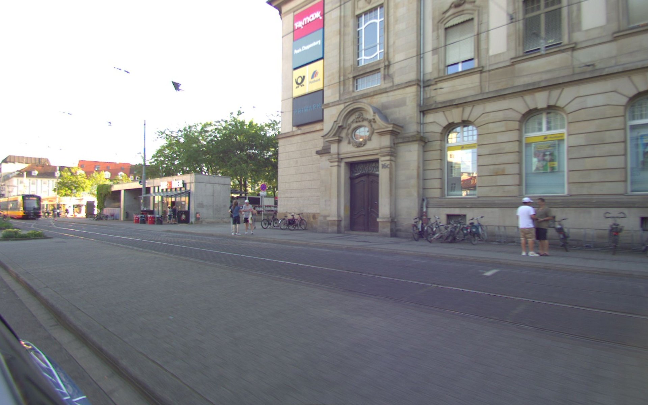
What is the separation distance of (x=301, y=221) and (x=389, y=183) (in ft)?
25.8

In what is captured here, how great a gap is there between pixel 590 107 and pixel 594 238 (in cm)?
475

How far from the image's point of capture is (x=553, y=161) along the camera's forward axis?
547 inches

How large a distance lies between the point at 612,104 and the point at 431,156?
690 centimetres

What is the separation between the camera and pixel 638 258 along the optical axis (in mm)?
9824

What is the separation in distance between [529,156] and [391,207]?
634 centimetres

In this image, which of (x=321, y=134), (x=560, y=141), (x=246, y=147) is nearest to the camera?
(x=560, y=141)

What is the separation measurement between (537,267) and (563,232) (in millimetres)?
4112

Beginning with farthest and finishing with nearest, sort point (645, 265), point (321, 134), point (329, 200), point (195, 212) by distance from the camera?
point (195, 212), point (321, 134), point (329, 200), point (645, 265)

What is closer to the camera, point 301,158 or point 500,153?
point 500,153

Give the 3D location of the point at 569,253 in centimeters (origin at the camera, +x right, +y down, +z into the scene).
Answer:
(812, 166, 1092)

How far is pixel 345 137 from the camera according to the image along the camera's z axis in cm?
1891

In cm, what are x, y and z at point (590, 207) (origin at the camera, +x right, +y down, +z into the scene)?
(1002, 22, 1242)

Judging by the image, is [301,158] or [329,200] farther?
[301,158]

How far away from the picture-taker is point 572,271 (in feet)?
25.7

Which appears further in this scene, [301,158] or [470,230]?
[301,158]

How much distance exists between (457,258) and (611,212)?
7.05 metres

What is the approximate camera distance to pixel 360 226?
754 inches

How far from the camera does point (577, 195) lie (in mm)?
12895

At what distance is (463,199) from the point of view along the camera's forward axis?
15633 millimetres

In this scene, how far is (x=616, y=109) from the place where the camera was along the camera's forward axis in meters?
12.2

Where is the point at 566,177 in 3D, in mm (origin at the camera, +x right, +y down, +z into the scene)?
(10034, -946, 13656)

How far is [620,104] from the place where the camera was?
12156 mm
